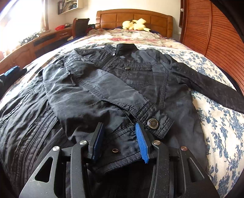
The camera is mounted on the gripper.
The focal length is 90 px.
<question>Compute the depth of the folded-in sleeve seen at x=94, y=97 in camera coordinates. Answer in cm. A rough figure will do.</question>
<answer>Approximately 15 centimetres</answer>
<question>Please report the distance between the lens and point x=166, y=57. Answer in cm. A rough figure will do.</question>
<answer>Approximately 28 centimetres</answer>
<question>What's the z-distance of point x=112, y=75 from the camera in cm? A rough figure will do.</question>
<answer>Approximately 21 centimetres</answer>
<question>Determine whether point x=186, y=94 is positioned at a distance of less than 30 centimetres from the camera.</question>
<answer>Yes</answer>
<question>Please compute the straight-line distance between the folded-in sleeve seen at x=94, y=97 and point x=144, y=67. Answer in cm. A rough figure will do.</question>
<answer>Approximately 20 centimetres</answer>
